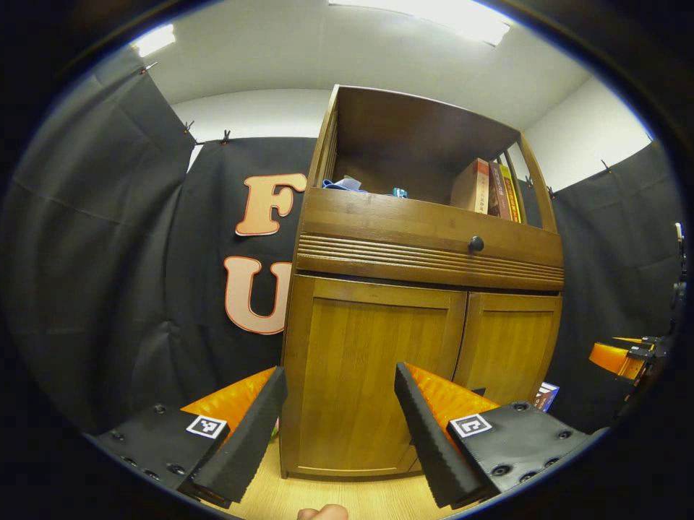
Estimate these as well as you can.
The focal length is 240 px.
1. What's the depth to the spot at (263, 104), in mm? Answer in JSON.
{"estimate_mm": 1169}
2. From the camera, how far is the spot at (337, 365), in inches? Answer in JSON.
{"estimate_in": 11.5}
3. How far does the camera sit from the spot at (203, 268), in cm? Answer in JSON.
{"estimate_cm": 78.3}
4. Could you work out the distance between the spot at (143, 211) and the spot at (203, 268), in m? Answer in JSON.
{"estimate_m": 0.354}
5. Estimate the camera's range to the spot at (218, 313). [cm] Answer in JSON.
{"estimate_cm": 77.1}
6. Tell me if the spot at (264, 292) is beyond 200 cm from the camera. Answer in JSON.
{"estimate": false}
